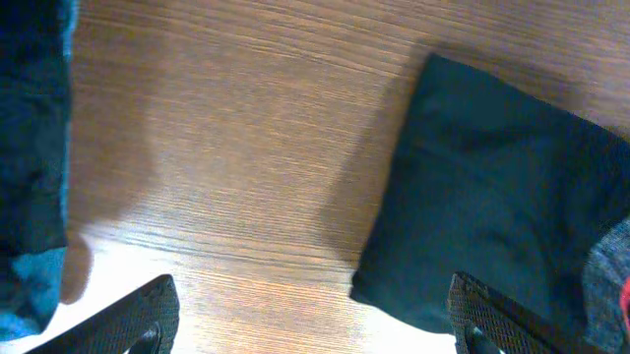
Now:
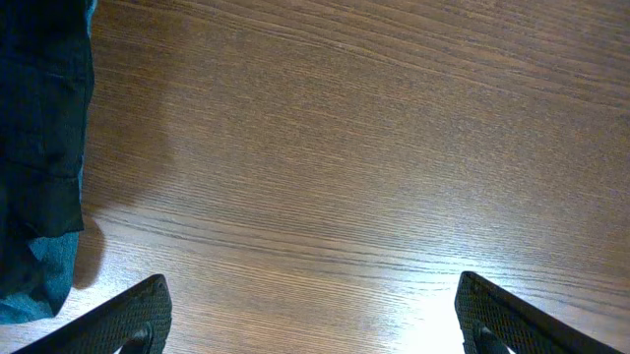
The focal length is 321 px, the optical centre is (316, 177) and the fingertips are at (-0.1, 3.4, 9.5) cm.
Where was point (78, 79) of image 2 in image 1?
[55, 98]
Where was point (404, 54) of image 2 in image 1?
[379, 62]
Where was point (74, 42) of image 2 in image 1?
[48, 62]
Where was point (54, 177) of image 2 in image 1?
[35, 194]
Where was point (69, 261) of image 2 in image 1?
[56, 276]
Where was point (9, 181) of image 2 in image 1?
out of view
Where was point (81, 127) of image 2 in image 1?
[60, 145]
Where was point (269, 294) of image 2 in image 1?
[257, 304]
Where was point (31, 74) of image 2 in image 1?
[9, 95]
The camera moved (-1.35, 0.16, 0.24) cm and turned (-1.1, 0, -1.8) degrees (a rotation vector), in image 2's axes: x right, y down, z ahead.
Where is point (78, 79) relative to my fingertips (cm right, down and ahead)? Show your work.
Same point in image 1: (55, 98)
Lens distortion: small
Without the rotation = (55, 98) rotated by (1.1, 0, 1.8) degrees = (56, 83)
Parallax in x = 56 - 78 = -22 px
Pixels from centre = 56 - 316 = -260 px
Depth = (focal length · move right - pixels from centre · move ahead) / parallax = (321 · (-1.35) - (-260) · 0.24) / (-22) = (-433.35 - (-62.4)) / (-22) = -370.95 / (-22) = 16.9 cm
Right of the camera ≈ -12.8 cm
Down from the camera ≈ -5.3 cm
Offset = (right, down, depth) - fingertips = (-12.8, -5.3, 16.9) - (-0.1, 3.4, 9.5) = (-12.7, -8.7, 7.4) cm
Would closing now pinch that exact spot? no
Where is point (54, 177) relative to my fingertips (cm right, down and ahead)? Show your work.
Same point in image 1: (35, 194)
Lens distortion: small
Without the rotation = (35, 194) rotated by (1.1, 0, 1.8) degrees = (35, 179)
Parallax in x = 35 - 54 = -19 px
Pixels from centre = 35 - 316 = -281 px
Depth = (focal length · move right - pixels from centre · move ahead) / parallax = (321 · (-1.35) - (-281) · 0.24) / (-19) = (-433.35 - (-67.44)) / (-19) = -365.91 / (-19) = 19.3 cm
Right of the camera ≈ -16.0 cm
Down from the camera ≈ 0.0 cm
Offset = (right, down, depth) - fingertips = (-16.0, 0.0, 19.3) - (-0.1, 3.4, 9.5) = (-15.9, -3.4, 9.8) cm
Would closing now pinch that exact spot? no
